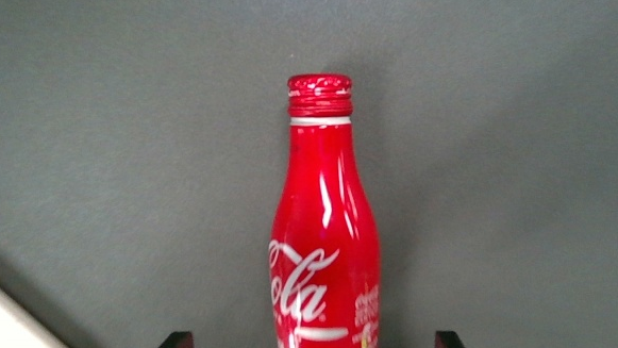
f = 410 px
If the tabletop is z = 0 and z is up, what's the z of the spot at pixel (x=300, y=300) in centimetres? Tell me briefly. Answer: It's 5.5 cm up.
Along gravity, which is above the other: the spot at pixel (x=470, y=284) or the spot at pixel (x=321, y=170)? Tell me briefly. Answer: The spot at pixel (x=321, y=170) is higher.
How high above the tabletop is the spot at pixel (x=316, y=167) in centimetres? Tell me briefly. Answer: It's 4.4 cm up.
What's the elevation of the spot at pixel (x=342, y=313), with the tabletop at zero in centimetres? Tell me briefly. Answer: It's 5.7 cm up.
